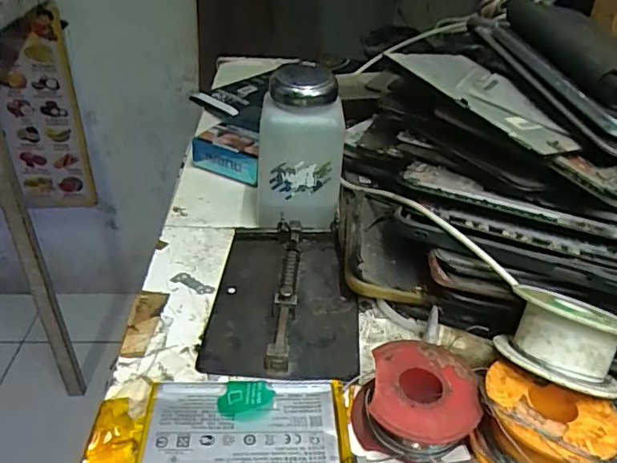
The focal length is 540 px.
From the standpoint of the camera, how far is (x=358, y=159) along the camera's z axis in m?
0.382

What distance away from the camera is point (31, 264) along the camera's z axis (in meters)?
1.129

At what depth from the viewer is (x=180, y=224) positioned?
1.203ft

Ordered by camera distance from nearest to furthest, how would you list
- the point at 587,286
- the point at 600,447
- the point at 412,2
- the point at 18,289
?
the point at 600,447 < the point at 587,286 < the point at 412,2 < the point at 18,289

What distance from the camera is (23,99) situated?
1417mm

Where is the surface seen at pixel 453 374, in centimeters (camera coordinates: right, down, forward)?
(6.4, 6.3, 23.6)

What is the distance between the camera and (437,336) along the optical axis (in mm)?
257

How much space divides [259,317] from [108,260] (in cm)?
149.0

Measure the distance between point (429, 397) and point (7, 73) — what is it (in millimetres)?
1493

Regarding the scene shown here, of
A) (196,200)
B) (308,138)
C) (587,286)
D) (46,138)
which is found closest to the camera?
(587,286)

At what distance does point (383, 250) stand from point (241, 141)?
15.8 centimetres

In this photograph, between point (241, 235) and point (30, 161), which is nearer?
point (241, 235)

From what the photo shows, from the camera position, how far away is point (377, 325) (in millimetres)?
297

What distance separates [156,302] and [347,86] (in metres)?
0.262

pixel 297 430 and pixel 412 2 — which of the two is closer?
pixel 297 430

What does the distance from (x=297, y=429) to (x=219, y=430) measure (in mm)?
33

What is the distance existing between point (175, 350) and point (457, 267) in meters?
0.150

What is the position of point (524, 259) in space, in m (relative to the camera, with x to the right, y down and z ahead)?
(0.109, 0.014, 0.272)

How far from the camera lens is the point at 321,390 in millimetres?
248

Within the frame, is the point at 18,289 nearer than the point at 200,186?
No

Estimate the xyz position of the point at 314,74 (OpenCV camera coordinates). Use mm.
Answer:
(4, -94, 321)

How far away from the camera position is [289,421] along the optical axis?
234mm

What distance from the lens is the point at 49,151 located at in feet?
4.841
